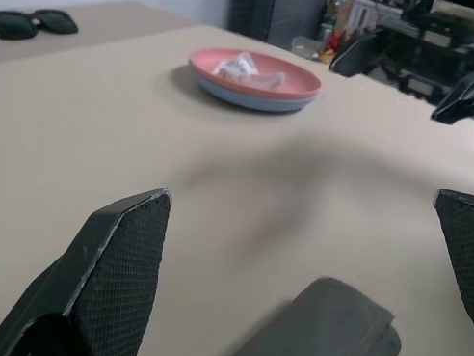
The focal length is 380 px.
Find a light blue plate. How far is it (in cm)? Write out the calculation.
Pixel: (259, 101)
Opposite edges: (200, 84), (303, 106)
Size in the image = sqrt((303 - 200)^2 + (106 - 84)^2) = 105 px
Actual size ≈ 13.8 cm
Depth = focal length * actual size / size in the image = 380 * 13.8 / 105 = 49.9 cm
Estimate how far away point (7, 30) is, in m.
0.532
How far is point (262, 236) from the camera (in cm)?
29.5
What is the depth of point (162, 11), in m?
0.862
